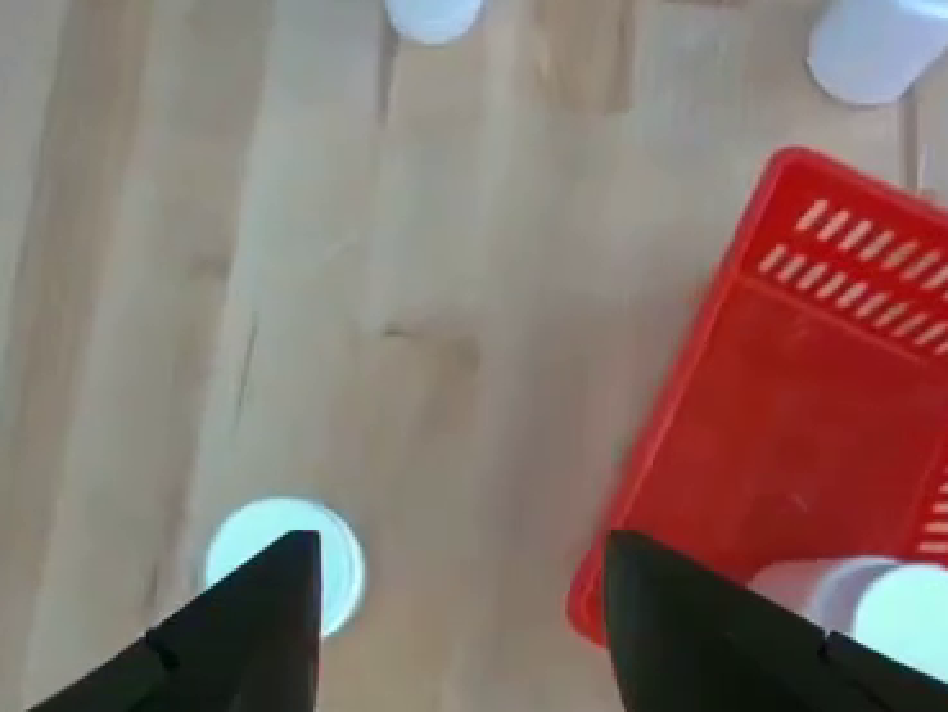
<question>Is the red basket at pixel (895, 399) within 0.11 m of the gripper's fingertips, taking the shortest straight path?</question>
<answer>no</answer>
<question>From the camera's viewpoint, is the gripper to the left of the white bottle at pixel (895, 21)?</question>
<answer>yes</answer>
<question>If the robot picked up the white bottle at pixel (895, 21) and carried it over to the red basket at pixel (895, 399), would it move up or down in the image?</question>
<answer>down</answer>
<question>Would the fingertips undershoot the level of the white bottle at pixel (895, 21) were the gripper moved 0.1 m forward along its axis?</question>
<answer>yes</answer>
